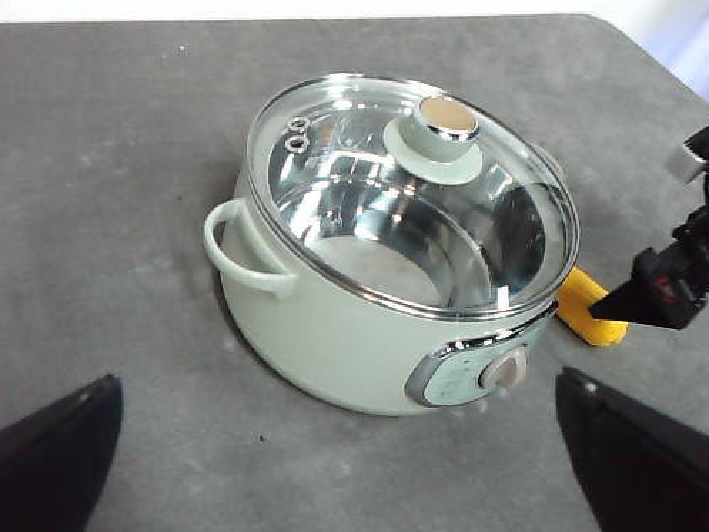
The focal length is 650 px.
How far away from the viewer does the yellow-orange corn cob at x=581, y=311 sit?
The estimated depth of the yellow-orange corn cob at x=581, y=311 from the camera is 0.578 meters.
